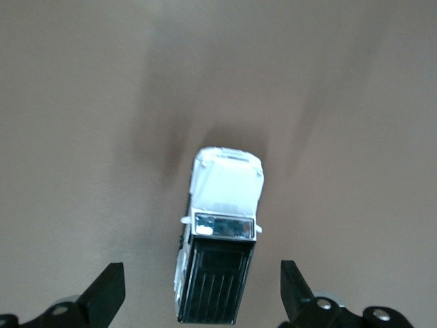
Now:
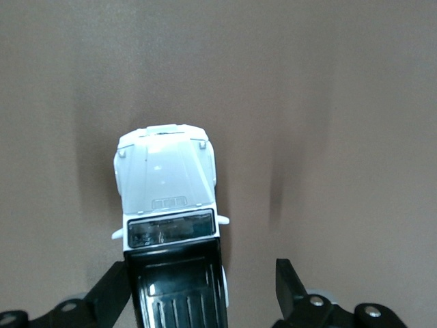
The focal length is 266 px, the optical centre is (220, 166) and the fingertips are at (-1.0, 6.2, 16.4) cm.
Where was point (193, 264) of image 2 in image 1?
[234, 254]
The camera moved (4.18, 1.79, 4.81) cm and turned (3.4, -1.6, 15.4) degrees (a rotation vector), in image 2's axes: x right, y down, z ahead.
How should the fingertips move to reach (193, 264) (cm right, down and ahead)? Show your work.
In image 1: (234, 254)
Lens distortion: small
With the camera's turn undone = (234, 254) rotated by (-3.4, 1.6, -15.4) degrees = (267, 264)
Shift in x = 267 - 193 = 74 px
Pixels from centre = 267 - 220 = 47 px
Depth = (focal length * move right - pixels from centre * move ahead) / shift = (266 * 4.18 - 47 * 4.81) / 74 = (1111.88 - 226.07) / 74 = 885.81 / 74 = 12.0 cm
Right of the camera = (x - centre x) * depth / focal length = (193 - 220) * 12.0 / 266 = -1.2 cm
Down from the camera = (y - centre y) * depth / focal length = (264 - 166) * 12.0 / 266 = 4.4 cm
From the fingertips = (right, down, depth) - fingertips = (-1.2, 4.4, 12.0) - (-1.0, 6.2, 16.4) = (-0.2, -1.8, -4.4) cm
Between the fingers? no
